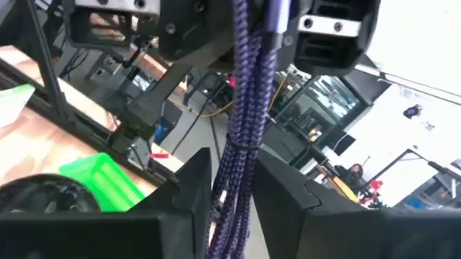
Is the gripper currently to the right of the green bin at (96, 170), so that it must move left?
Yes.

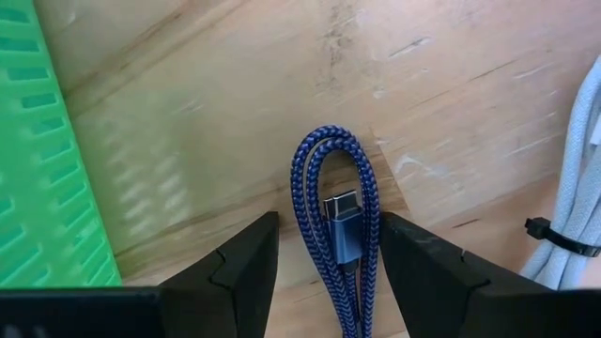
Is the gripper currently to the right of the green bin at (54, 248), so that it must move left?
Yes.

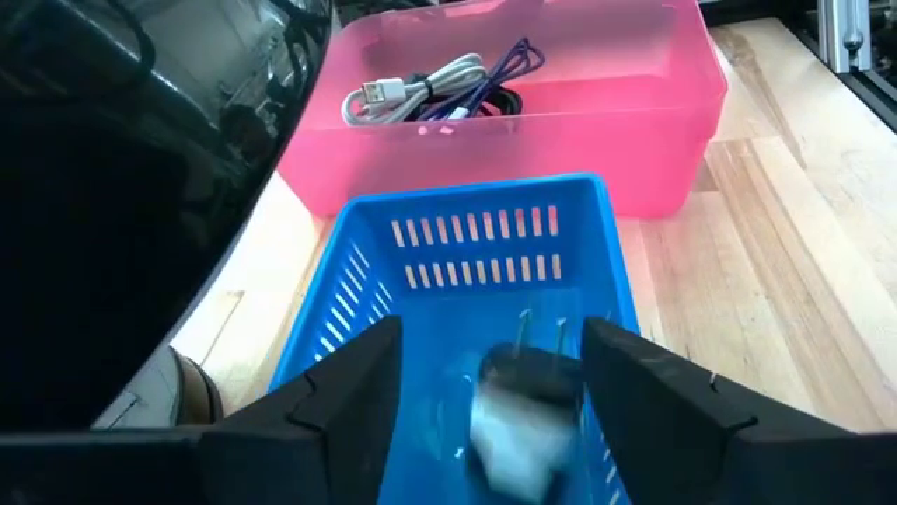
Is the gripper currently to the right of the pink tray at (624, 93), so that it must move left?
No.

